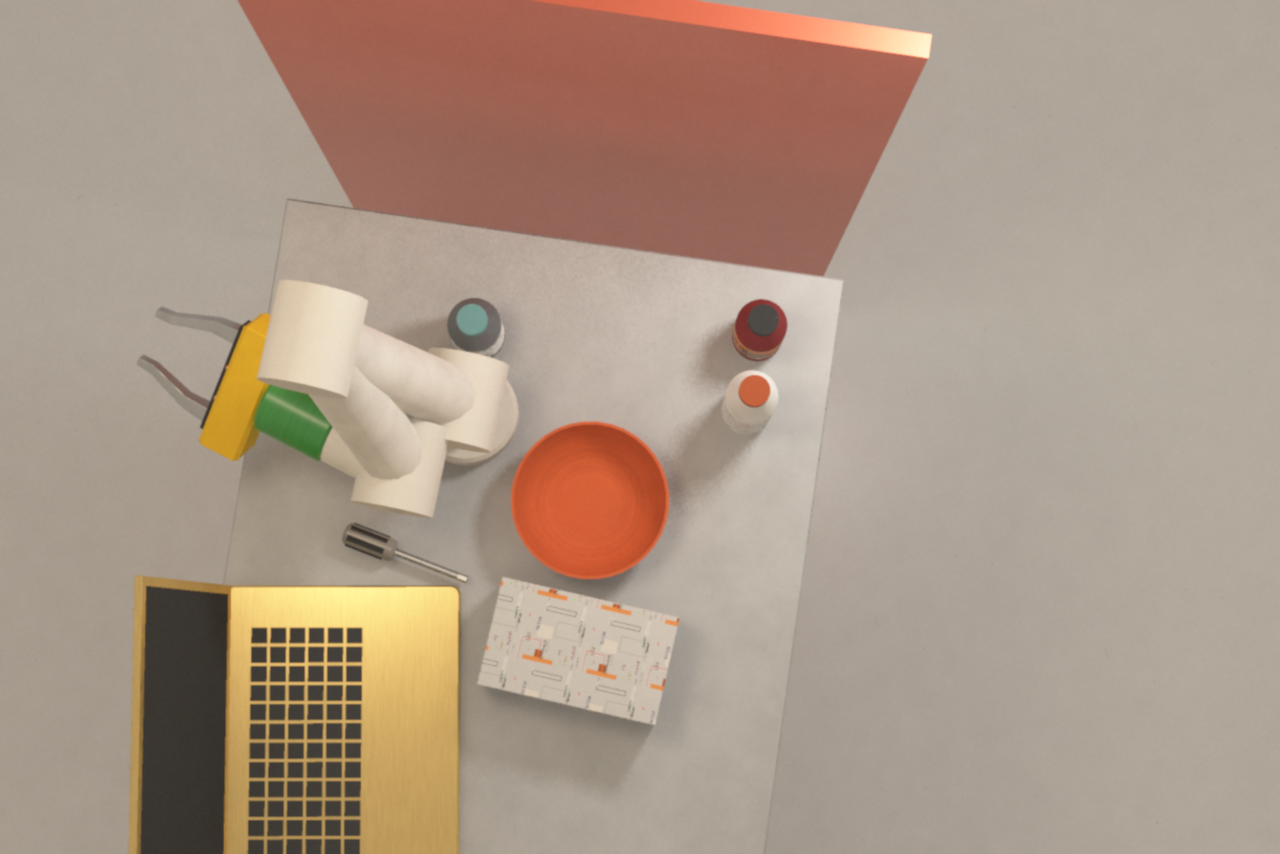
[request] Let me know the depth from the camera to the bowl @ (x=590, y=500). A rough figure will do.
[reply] 2.4 m
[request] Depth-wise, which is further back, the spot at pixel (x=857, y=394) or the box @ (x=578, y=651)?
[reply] the spot at pixel (x=857, y=394)
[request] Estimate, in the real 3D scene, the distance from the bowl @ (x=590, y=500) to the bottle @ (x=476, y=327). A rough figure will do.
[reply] 0.2 m
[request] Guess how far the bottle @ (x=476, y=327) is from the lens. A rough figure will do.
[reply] 2.3 m
